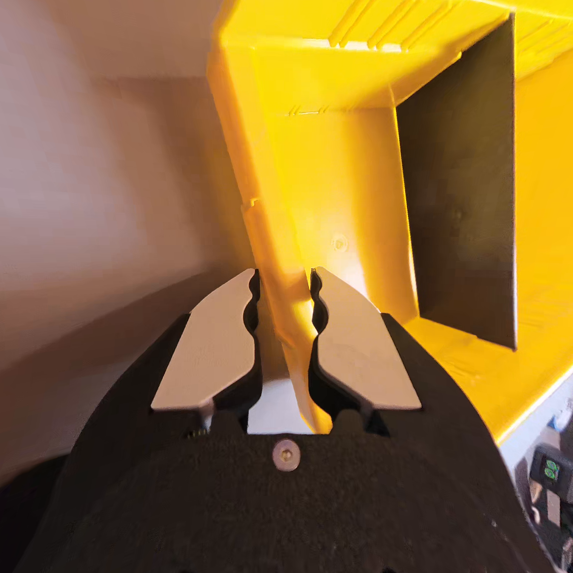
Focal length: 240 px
So which is further, the point at 136,505 or the point at 140,71?
A. the point at 136,505
B. the point at 140,71
B
So which is further, the point at 219,93 or the point at 416,220?
A. the point at 416,220
B. the point at 219,93
A
So which is further, the point at 106,397 or the point at 14,33?
A. the point at 106,397
B. the point at 14,33
B
How far from the camera would you say the point at 414,384 is?
A. 16.5 centimetres
B. 10.6 centimetres
C. 6.8 centimetres
C
Distance between the point at 416,220 and the point at 136,505 please
A. 70.4 centimetres
B. 13.3 centimetres
C. 23.1 centimetres
D. 40.4 centimetres
C
What's the 3D distance the point at 219,93 to the point at 106,397?
A. 46.5 centimetres
B. 12.4 centimetres
C. 24.0 centimetres
B
